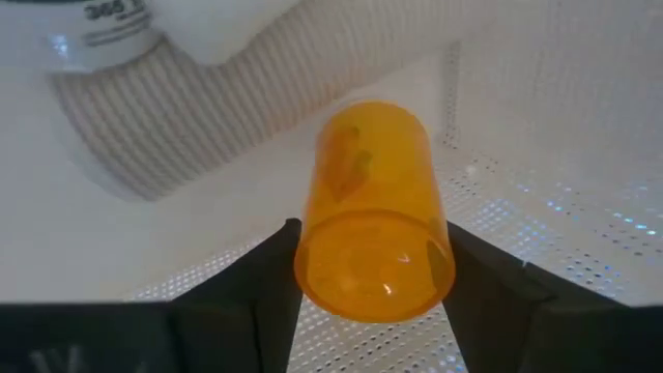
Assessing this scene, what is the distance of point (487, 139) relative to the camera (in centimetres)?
17.5

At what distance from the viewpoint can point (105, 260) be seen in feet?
0.453

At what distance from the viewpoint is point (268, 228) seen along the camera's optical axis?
166 millimetres

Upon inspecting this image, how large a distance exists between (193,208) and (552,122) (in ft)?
0.531

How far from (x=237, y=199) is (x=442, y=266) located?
0.101 metres

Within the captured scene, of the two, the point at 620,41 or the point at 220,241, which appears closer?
the point at 620,41

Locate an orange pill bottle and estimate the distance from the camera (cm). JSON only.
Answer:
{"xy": [373, 211], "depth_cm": 7.7}

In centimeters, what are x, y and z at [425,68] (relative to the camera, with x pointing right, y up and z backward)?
(4.7, 5.8, -16.6)

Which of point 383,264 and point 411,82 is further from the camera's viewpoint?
point 411,82

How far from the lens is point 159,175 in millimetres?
123

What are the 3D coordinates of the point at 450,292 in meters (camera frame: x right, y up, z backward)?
(0.031, -0.027, -0.087)

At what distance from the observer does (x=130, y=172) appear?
11.8cm

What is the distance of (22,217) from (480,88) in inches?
7.89

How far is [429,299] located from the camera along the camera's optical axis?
84 mm

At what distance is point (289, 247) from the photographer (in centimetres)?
8.7

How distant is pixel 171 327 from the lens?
0.116ft

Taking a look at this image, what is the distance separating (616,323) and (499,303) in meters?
0.025

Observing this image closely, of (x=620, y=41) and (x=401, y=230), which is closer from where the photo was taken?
(x=401, y=230)
